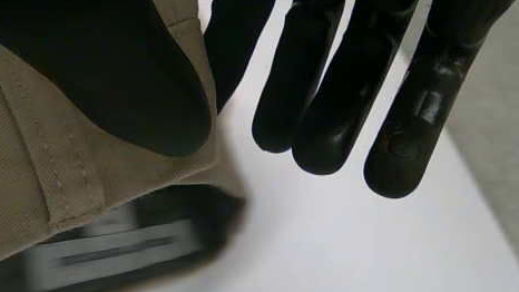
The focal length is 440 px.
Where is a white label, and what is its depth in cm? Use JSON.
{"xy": [57, 265], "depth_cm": 16.4}
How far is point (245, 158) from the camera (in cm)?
26.8
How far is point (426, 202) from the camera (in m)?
0.440
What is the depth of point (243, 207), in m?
0.247
